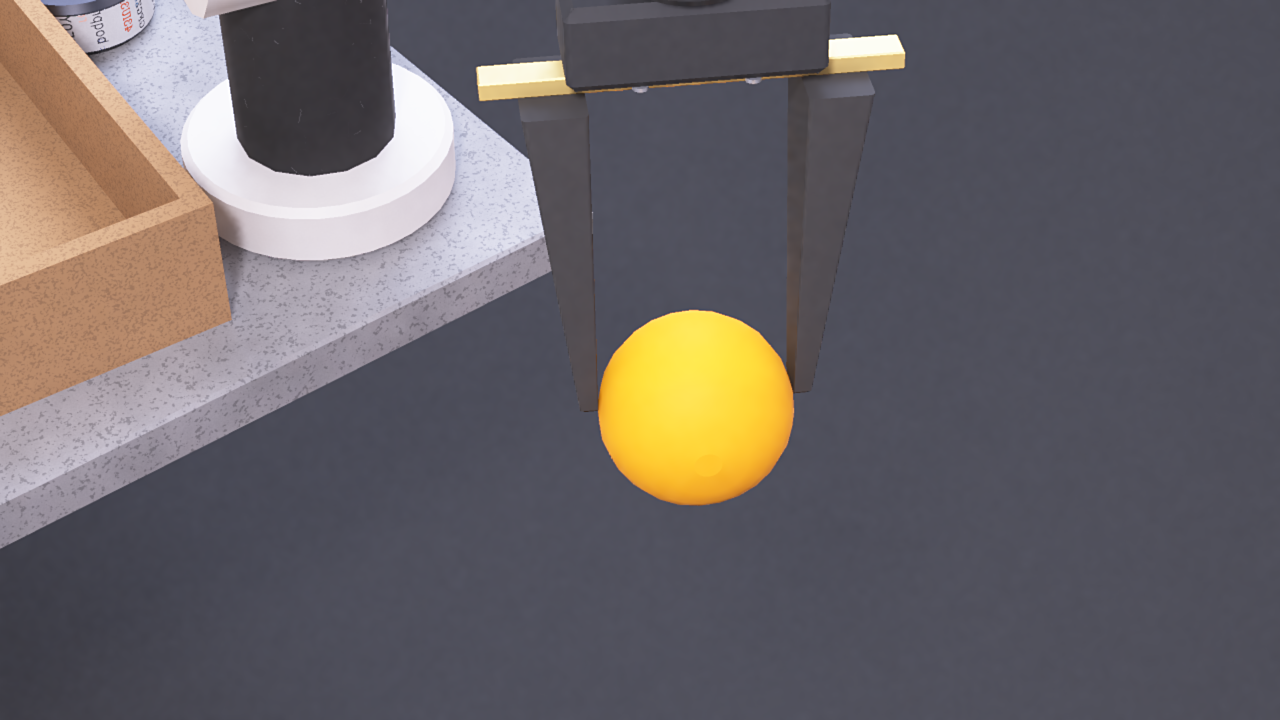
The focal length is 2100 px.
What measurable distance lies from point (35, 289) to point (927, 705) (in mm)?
936

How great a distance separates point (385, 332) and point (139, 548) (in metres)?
0.812

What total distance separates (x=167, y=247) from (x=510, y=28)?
1.407m

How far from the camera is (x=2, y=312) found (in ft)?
3.143

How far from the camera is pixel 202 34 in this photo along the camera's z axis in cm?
122.2

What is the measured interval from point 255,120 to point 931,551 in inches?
35.94

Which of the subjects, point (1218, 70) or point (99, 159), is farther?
point (1218, 70)

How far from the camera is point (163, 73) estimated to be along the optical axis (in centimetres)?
119.4

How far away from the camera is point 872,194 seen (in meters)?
2.156

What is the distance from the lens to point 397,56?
1.209 meters

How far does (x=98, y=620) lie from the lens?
1.736 metres

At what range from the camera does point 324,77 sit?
1.033 m

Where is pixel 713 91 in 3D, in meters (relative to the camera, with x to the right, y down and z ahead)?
(0.080, -0.291, 2.280)

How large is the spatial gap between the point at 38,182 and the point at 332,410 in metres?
0.815

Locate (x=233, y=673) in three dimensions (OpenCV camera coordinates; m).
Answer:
(-0.329, 0.253, 1.698)

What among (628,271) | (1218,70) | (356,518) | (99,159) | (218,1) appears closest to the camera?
(218,1)

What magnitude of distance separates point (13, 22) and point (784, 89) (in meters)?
1.259

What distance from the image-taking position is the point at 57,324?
0.981m

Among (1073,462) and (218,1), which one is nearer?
(218,1)

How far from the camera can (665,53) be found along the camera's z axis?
2.015 ft

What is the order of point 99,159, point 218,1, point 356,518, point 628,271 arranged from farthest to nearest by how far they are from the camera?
point 628,271 > point 356,518 > point 99,159 > point 218,1

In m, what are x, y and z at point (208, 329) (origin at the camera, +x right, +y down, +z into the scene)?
(-0.213, -0.015, 1.039)
